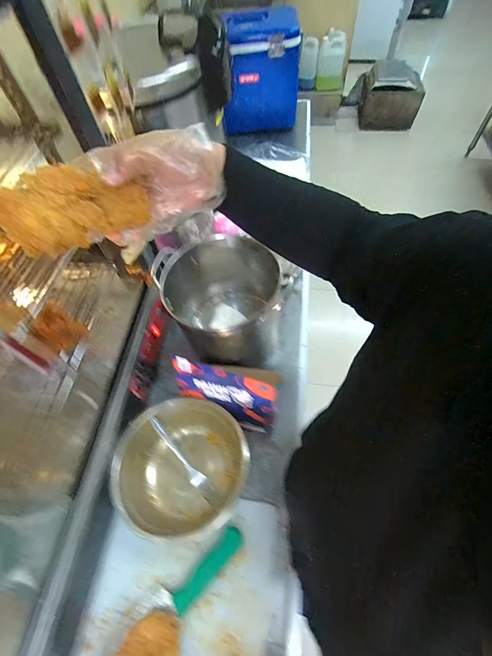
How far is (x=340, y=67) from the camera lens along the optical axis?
216.2 centimetres

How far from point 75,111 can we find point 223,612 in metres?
0.70

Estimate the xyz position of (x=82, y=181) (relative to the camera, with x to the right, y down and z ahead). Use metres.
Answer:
(-0.137, -0.123, 0.260)

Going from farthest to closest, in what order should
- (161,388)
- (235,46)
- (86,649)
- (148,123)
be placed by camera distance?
1. (235,46)
2. (148,123)
3. (161,388)
4. (86,649)

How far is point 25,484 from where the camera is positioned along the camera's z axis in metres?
0.50

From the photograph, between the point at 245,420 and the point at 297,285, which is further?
the point at 297,285

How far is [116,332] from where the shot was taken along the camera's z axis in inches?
23.27

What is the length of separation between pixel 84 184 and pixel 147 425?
40.7 centimetres

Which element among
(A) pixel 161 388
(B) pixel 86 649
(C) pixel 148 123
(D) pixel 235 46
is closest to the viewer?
(B) pixel 86 649

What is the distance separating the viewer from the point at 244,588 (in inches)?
17.89

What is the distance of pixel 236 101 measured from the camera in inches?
39.32

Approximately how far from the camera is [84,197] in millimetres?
267

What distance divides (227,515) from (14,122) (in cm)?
63.4

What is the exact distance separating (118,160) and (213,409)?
1.341ft

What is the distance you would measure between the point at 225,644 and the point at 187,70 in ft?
3.22

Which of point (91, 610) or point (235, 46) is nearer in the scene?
point (91, 610)

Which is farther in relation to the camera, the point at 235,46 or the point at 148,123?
the point at 235,46

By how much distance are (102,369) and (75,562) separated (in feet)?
0.95

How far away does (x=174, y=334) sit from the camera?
2.256 feet

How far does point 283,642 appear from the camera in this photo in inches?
16.64

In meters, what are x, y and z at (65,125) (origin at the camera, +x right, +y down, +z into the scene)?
(-0.229, -0.256, 0.394)

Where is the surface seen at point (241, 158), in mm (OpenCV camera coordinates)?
(-5, -190, 347)

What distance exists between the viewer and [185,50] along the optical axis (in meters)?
0.63
